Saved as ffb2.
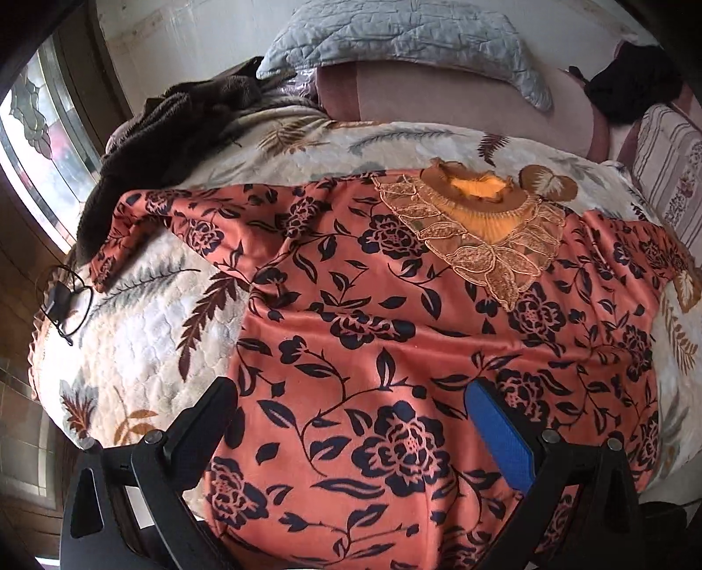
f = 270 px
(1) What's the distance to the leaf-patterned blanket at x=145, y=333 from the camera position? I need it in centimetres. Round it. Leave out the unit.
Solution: 21
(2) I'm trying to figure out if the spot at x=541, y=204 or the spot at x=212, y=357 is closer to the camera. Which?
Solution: spot at x=212, y=357
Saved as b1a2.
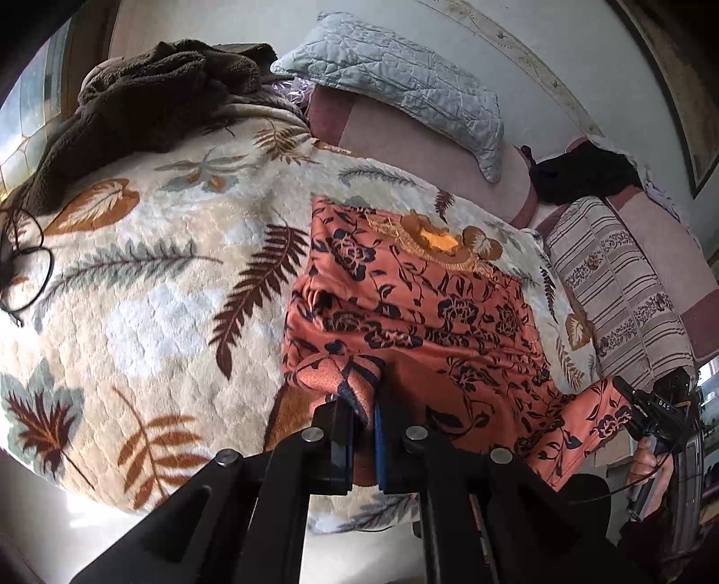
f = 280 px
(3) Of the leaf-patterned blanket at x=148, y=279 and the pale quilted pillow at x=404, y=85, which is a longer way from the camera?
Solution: pale quilted pillow
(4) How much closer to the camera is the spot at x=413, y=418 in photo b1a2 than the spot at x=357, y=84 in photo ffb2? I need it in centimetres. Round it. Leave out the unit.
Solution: 34
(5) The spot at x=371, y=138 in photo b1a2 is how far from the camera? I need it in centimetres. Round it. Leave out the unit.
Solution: 59
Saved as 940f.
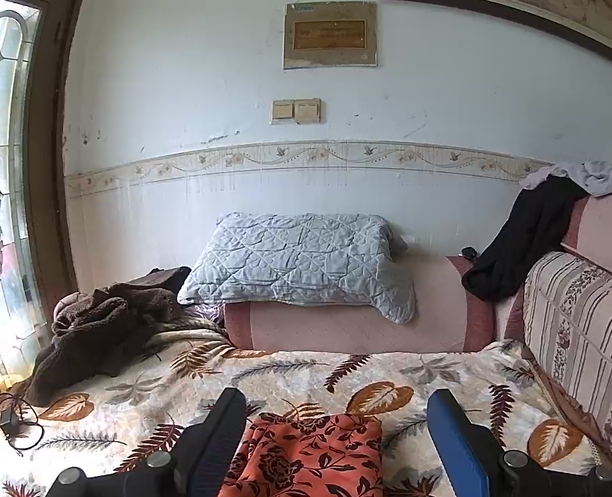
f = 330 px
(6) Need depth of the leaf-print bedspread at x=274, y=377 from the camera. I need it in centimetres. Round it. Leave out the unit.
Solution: 76
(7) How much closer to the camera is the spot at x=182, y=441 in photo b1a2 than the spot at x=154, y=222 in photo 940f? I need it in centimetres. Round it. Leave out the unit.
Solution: 108
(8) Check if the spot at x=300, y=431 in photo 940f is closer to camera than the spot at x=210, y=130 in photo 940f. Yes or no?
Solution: Yes.
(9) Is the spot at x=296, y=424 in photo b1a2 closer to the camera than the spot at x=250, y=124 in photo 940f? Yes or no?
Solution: Yes.
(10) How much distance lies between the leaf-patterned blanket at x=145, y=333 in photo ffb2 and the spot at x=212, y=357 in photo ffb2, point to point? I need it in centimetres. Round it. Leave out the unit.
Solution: 10
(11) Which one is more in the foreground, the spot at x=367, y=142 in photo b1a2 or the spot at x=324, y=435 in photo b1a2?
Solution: spot at x=324, y=435 in photo b1a2
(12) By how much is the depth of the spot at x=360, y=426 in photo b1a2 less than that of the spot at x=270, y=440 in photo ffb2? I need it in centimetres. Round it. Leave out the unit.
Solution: 5
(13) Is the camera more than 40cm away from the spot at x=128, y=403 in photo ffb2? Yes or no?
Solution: No.
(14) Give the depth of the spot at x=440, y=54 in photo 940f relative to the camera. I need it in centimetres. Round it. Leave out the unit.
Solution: 98
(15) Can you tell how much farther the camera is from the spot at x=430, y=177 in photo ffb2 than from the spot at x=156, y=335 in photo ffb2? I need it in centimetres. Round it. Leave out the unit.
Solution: 9
